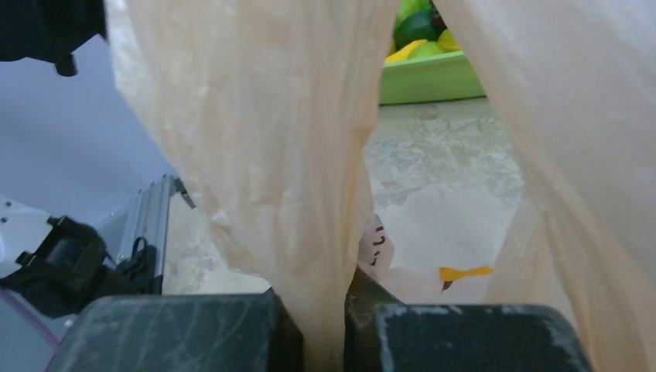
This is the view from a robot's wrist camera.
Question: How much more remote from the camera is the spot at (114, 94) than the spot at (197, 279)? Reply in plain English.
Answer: Looks like 123 millimetres.

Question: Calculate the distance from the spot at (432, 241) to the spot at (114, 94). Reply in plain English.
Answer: Straight line: 562 millimetres.

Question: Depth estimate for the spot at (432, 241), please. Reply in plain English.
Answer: About 326 millimetres.

